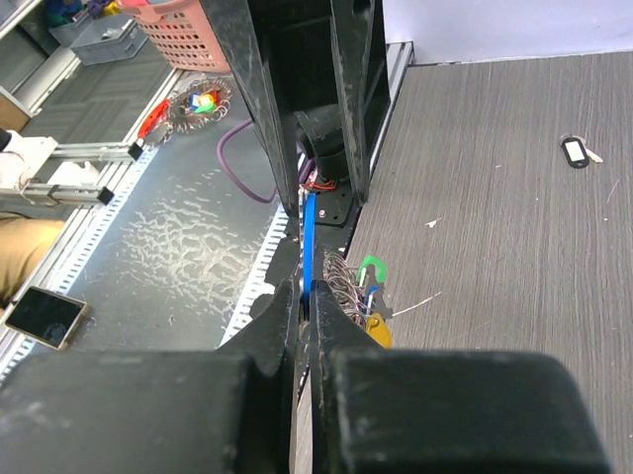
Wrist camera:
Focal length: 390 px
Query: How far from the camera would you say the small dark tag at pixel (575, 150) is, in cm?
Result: 49.0 centimeters
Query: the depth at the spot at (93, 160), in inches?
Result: 33.4 inches
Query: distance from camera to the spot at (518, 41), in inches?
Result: 24.8 inches
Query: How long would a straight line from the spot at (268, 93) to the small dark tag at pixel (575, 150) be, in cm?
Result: 48.3 centimeters
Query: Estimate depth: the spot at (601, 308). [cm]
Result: 39.1 centimeters
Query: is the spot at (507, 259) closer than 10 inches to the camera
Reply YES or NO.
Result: NO
